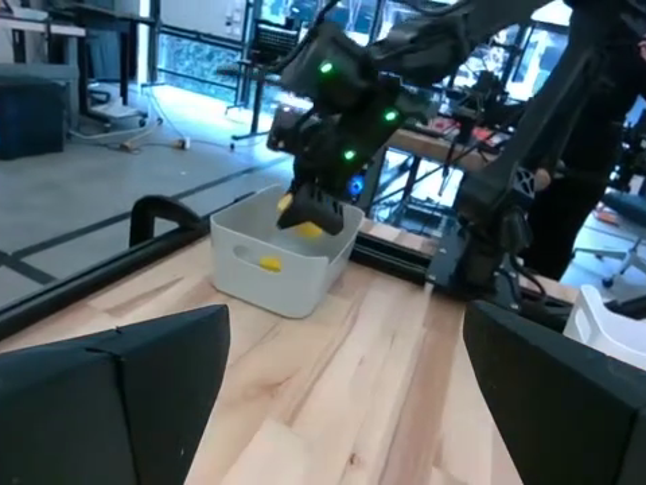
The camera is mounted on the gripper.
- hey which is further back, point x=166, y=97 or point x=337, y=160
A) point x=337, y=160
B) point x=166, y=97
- B
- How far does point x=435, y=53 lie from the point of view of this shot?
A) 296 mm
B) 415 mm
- B
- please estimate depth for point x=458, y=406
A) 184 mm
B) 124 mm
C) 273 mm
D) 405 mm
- D
